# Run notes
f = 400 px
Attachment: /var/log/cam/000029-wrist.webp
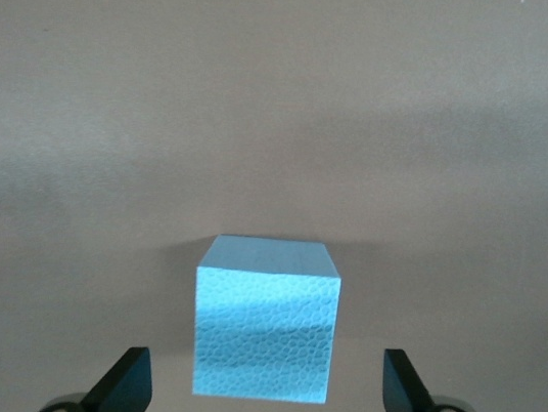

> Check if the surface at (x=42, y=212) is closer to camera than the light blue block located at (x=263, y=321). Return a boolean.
false
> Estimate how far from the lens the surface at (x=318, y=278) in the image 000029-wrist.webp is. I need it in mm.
162 millimetres
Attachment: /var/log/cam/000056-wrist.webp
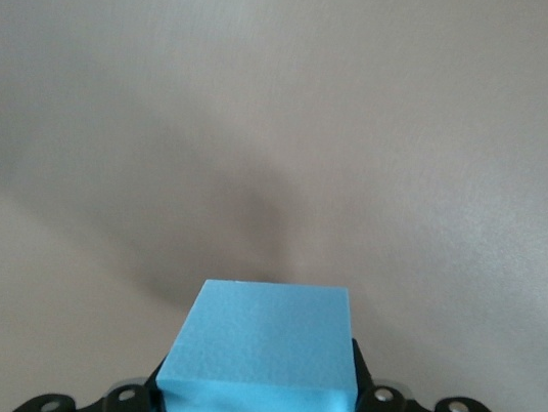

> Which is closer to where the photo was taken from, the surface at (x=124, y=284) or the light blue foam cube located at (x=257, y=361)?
the light blue foam cube located at (x=257, y=361)
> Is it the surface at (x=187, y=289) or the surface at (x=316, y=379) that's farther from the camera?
the surface at (x=187, y=289)
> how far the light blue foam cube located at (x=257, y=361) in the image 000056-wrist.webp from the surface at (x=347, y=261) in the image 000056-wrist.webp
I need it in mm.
113 millimetres
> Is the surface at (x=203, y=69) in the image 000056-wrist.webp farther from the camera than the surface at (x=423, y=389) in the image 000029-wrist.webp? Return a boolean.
true
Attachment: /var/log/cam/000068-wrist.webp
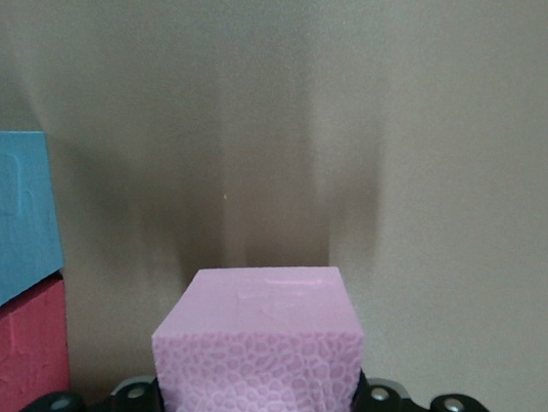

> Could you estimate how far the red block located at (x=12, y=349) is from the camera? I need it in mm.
153 millimetres
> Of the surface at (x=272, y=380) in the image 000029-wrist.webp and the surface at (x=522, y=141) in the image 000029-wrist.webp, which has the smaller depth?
the surface at (x=272, y=380) in the image 000029-wrist.webp
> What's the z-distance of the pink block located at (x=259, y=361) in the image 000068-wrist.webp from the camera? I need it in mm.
112 millimetres
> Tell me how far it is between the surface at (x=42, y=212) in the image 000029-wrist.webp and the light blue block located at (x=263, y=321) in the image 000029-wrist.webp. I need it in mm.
144 millimetres
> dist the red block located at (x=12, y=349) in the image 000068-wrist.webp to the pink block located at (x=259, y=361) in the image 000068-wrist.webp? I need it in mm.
105 millimetres
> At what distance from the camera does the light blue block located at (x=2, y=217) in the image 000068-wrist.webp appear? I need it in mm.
148 millimetres
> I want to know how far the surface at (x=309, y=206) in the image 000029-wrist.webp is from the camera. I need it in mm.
222 millimetres
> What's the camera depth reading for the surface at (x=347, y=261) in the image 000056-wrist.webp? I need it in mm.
219 millimetres
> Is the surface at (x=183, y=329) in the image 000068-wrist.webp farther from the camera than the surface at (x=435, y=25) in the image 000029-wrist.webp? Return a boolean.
false
